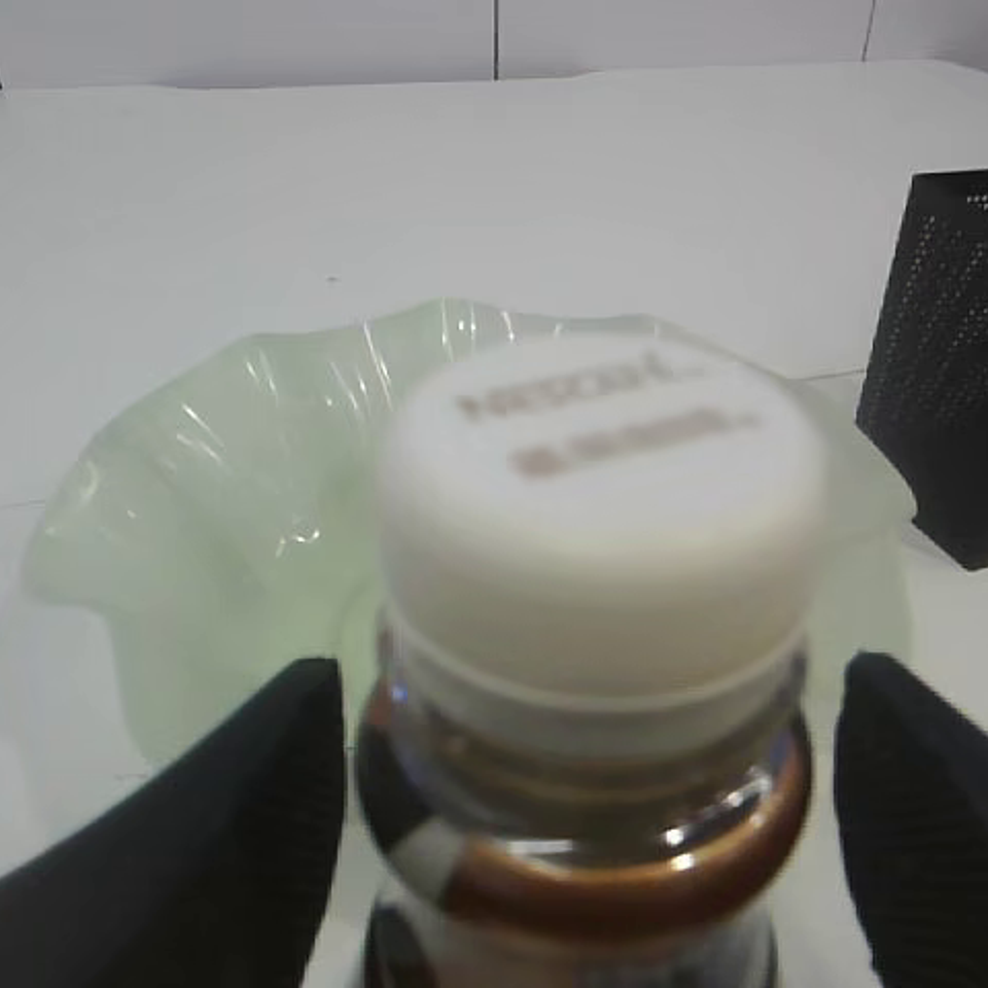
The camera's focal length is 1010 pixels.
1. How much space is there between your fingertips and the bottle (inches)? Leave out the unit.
2.2
